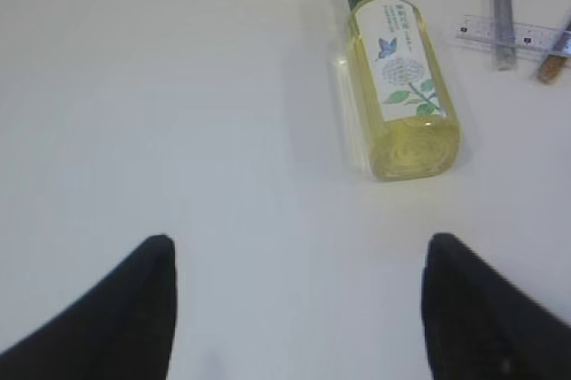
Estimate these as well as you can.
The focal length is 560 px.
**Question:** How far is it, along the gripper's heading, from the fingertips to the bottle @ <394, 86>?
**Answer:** Roughly 0.269 m ahead of the tips.

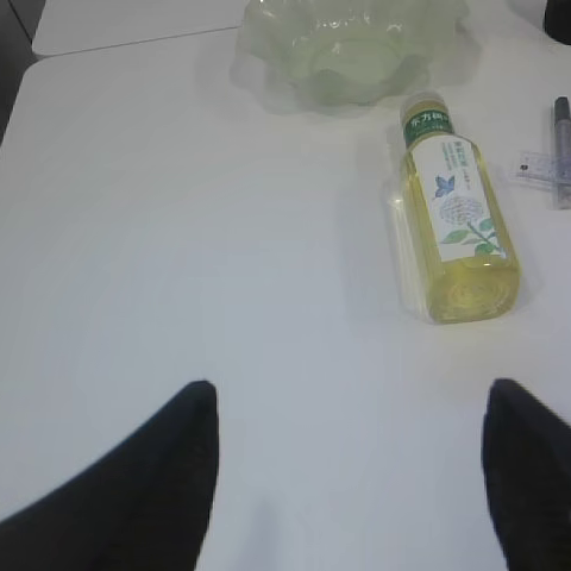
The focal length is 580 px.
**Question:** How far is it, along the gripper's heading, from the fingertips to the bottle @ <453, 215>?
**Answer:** Roughly 0.277 m ahead of the tips.

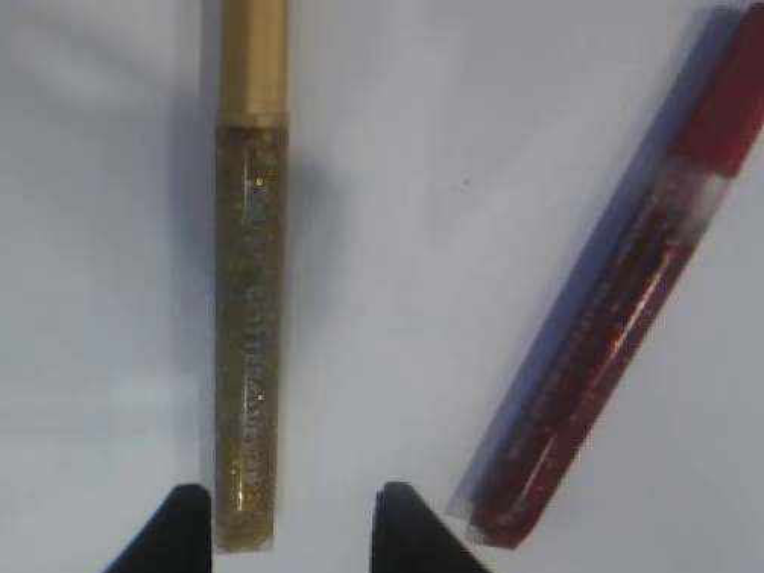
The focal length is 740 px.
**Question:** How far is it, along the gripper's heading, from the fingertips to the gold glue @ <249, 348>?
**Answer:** Roughly 0.042 m ahead of the tips.

